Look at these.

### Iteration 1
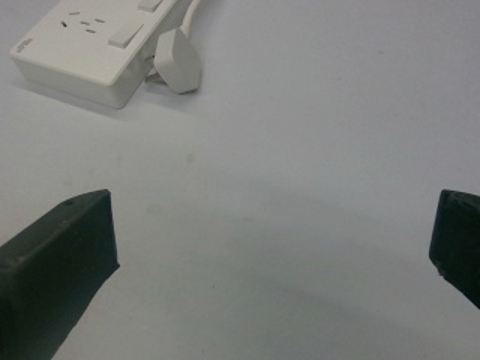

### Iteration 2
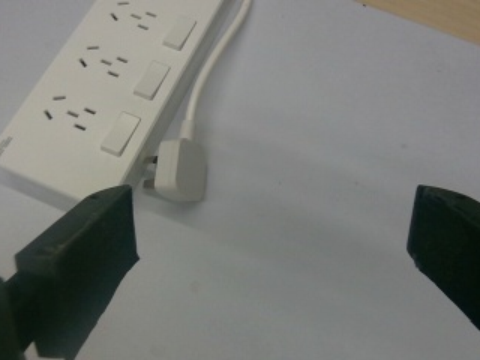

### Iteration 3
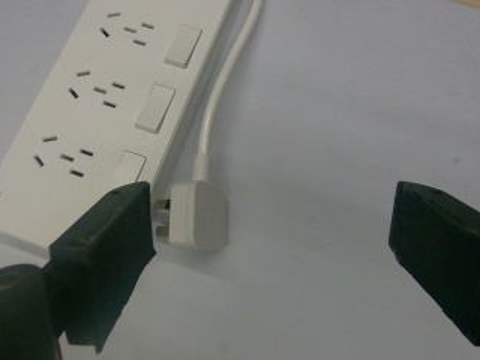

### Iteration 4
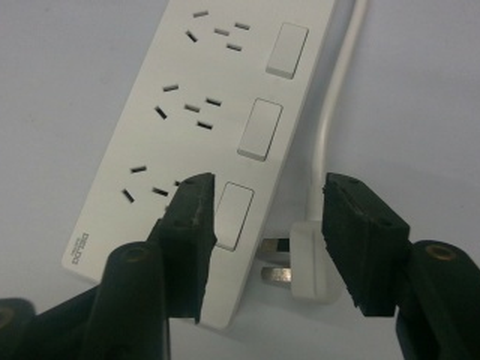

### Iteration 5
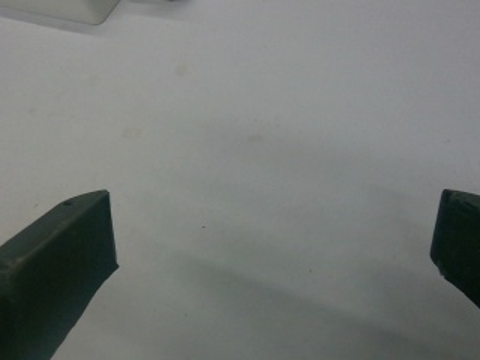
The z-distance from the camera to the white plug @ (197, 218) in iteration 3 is seventeen centimetres.
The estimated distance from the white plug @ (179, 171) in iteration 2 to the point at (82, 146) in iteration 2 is seven centimetres.
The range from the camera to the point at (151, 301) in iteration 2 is twenty centimetres.
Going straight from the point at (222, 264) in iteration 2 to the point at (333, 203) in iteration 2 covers nine centimetres.
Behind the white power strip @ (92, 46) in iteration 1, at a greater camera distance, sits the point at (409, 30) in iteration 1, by five centimetres.
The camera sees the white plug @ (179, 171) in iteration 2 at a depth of twenty centimetres.
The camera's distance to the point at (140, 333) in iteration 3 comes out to eighteen centimetres.
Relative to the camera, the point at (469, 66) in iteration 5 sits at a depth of fifteen centimetres.
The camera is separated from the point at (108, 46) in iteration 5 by eighteen centimetres.
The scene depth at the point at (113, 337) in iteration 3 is eighteen centimetres.
